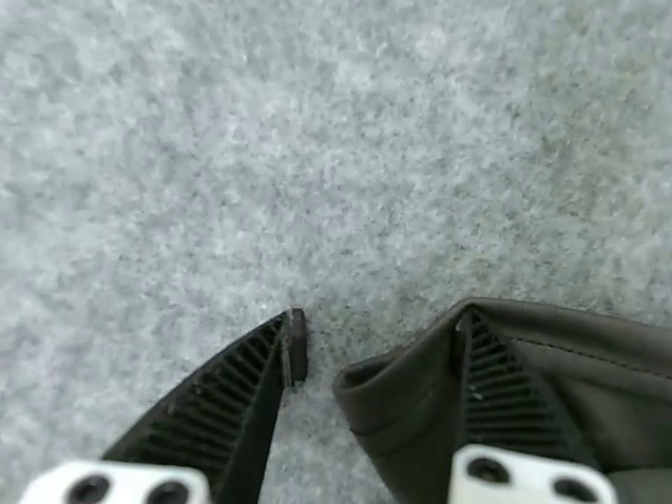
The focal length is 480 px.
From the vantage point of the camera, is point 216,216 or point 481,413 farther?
point 216,216

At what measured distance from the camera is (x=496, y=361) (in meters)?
0.101

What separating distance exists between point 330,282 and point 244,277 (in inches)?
0.85

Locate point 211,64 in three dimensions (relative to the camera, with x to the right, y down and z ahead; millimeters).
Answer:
(-28, -42, 108)

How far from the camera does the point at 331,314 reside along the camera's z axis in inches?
4.82

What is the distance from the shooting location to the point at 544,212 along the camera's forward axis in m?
0.124

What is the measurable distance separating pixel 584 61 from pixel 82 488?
0.447 ft

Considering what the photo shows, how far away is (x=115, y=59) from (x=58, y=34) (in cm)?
1.3

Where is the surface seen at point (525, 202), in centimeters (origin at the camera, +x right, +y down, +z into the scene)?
(4.8, -1.2, 12.3)

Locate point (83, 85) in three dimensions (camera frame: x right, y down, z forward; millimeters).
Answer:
(-56, -37, 105)

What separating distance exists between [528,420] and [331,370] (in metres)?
0.052

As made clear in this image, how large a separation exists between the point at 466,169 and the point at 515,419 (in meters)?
0.060

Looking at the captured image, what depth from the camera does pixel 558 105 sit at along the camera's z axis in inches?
4.70

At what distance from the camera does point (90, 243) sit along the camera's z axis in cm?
11.1

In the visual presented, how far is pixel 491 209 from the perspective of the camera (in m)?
0.122

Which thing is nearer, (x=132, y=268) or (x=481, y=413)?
(x=481, y=413)

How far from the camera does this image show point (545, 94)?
0.389 feet

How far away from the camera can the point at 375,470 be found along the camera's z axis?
132 mm

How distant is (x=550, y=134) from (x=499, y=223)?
25 millimetres

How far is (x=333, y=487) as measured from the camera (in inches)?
5.16
